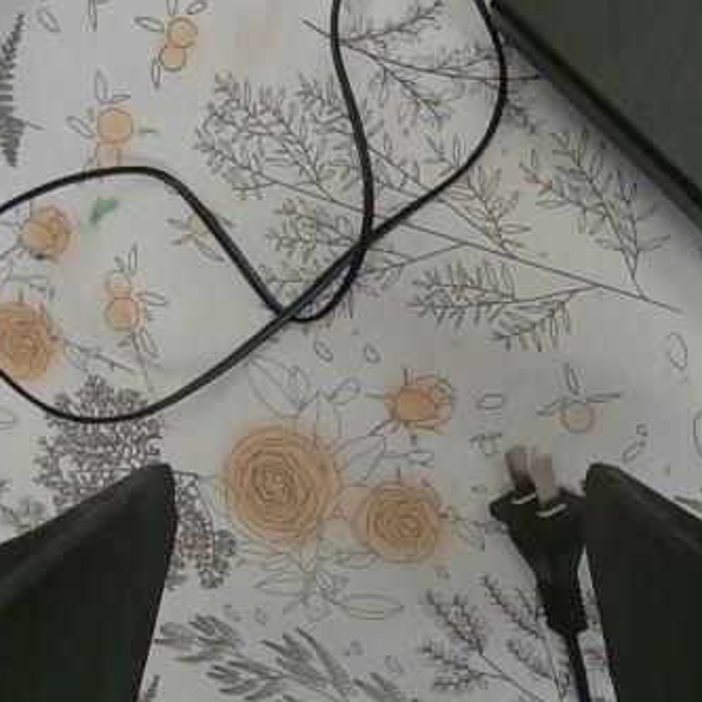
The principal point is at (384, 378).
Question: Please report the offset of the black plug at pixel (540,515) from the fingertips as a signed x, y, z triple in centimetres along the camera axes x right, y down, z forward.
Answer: [4.6, 2.0, 8.9]

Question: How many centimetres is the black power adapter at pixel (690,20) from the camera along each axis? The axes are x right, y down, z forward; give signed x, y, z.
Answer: [7.0, -8.1, 18.7]

